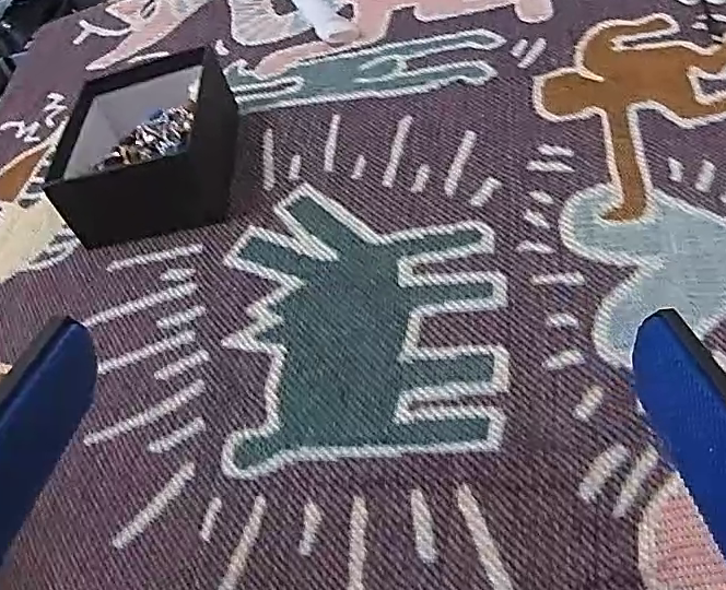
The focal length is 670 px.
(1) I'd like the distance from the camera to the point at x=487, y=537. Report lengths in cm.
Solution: It's 26.0 centimeters away.
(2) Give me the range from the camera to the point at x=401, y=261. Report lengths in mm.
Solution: 359 millimeters or so.
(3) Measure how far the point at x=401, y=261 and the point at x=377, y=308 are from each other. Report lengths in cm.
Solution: Estimated: 3.1 centimeters.
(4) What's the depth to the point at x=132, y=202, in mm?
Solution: About 393 millimeters from the camera.
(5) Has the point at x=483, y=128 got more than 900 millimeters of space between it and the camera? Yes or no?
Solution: No
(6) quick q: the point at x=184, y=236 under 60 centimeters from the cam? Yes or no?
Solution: Yes
